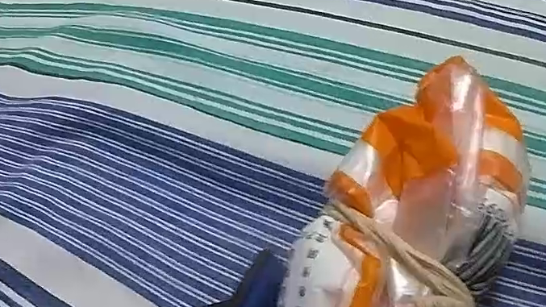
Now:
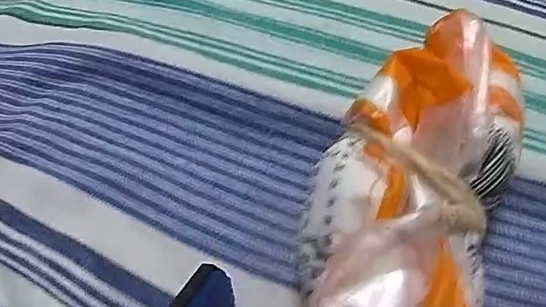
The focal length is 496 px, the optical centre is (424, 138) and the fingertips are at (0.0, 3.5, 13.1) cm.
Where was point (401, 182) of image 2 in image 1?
[377, 271]
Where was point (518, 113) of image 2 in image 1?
[518, 177]
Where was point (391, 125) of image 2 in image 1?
[372, 199]
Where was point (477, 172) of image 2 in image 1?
[464, 255]
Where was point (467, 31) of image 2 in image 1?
[457, 88]
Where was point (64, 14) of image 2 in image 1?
[65, 64]
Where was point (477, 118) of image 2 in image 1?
[465, 194]
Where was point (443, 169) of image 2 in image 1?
[425, 255]
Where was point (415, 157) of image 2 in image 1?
[394, 241]
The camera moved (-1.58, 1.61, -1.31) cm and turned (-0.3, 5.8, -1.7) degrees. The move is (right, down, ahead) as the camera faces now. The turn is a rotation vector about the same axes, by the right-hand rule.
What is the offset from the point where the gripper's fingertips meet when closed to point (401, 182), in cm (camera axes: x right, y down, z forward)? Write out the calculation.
Match in image 1: (377, 271)
Lens distortion: small
With the camera's turn undone = (377, 271) rotated by (0.3, -5.8, 1.7) degrees = (322, 268)
Shift in y = 268 − 182 = 86 px
Pixels from centre = 268 − 138 = 130 px
Depth = (focal length × move down − pixels from centre × move ahead) / shift = (496 × 1.61 − 130 × (-1.31)) / 86 = (798.56 − (-170.3)) / 86 = 968.86 / 86 = 11.3 cm
Right of the camera = (x − centre x) × depth / focal length = (401 − 424) × 11.3 / 496 = -0.5 cm
Down from the camera = (y − centre y) × depth / focal length = (182 − 138) × 11.3 / 496 = 1.0 cm
Offset = (right, down, depth) − fingertips = (-0.5, 1.0, 11.3) − (0.0, 3.5, 13.1) = (-0.5, -2.5, -1.8) cm
Between the fingers? no
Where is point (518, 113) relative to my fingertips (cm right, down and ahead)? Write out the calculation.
Match in image 1: (518, 177)
Lens distortion: small
With the camera's turn undone = (518, 177) rotated by (0.3, -5.8, 1.7) degrees = (466, 176)
Shift in y = 176 − 113 = 63 px
Pixels from centre = 176 − 138 = 38 px
Depth = (focal length × move down − pixels from centre × move ahead) / shift = (496 × 1.61 − 38 × (-1.31)) / 63 = (798.56 − (-49.78)) / 63 = 848.34 / 63 = 13.5 cm
Right of the camera = (x − centre x) × depth / focal length = (518 − 424) × 13.5 / 496 = 2.6 cm
Down from the camera = (y − centre y) × depth / focal length = (113 − 138) × 13.5 / 496 = -0.7 cm
Offset = (right, down, depth) − fingertips = (2.6, -0.7, 13.5) − (0.0, 3.5, 13.1) = (2.6, -4.2, 0.4) cm
Between the fingers? no
